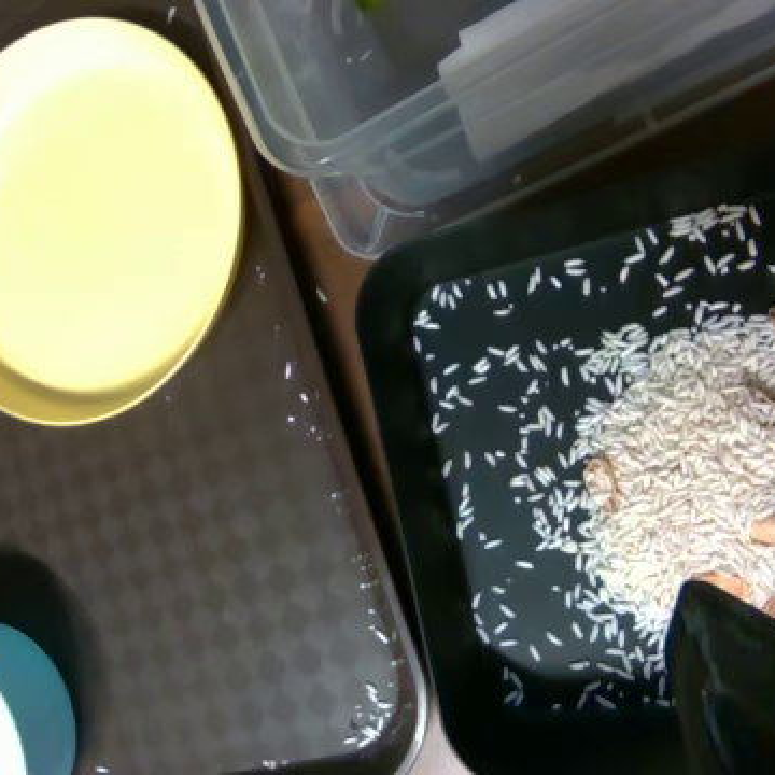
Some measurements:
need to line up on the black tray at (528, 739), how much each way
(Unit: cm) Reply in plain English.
7.7 centimeters to the right and 15.1 centimeters down, then it's aligned.

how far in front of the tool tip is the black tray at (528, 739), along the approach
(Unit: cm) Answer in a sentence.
I'd say 10.5 centimeters.

